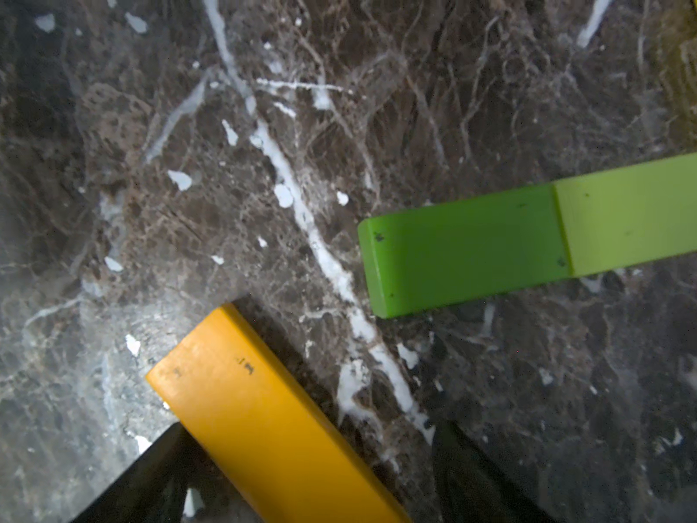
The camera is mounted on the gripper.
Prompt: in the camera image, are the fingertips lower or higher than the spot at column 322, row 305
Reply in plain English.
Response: The fingertips are lower in the camera image.

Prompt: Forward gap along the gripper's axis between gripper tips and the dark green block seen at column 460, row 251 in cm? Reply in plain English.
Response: The remaining forward travel before the fingers are even with the dark green block seen at column 460, row 251 is 2.2 cm.

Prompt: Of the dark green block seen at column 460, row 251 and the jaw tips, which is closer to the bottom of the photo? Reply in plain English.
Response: The jaw tips are nearer the bottom of the photo than the dark green block seen at column 460, row 251.

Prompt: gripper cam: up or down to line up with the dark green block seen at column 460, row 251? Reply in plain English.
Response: Pointing the TCP at the dark green block seen at column 460, row 251 means moving it in the image up.

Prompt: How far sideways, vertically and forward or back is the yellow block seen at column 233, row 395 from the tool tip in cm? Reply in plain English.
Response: My fingers reach the yellow block seen at column 233, row 395 once I move 2.2 cm left, 1.9 cm up and 0.2 cm back.

